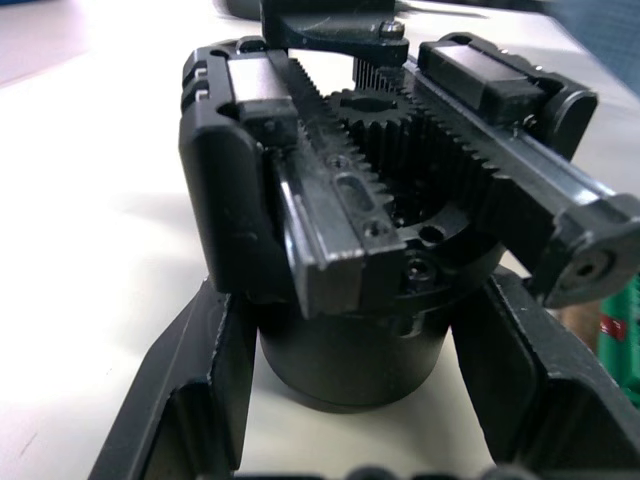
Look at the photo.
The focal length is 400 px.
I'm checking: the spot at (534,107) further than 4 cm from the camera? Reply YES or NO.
YES
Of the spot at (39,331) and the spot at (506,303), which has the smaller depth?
the spot at (506,303)
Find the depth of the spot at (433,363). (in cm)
~8.9 cm
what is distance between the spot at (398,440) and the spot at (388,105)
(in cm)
~6.9 cm
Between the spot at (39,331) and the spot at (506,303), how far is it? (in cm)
~10.8 cm
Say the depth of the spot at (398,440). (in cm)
~8.4 cm
